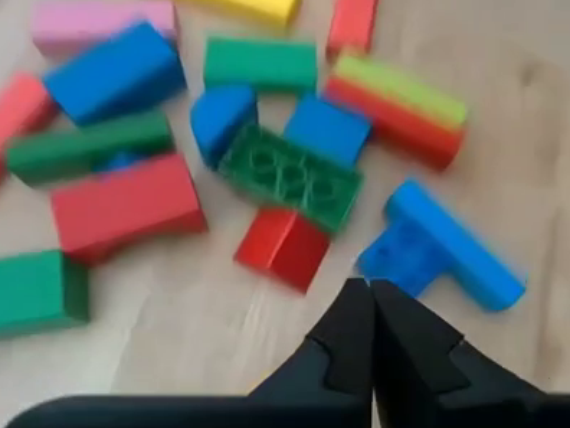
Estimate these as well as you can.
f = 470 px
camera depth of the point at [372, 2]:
273 millimetres
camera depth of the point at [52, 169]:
232 millimetres
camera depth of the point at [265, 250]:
219 millimetres
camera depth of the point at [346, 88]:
242 millimetres
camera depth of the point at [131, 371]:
214 millimetres
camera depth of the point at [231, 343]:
219 millimetres
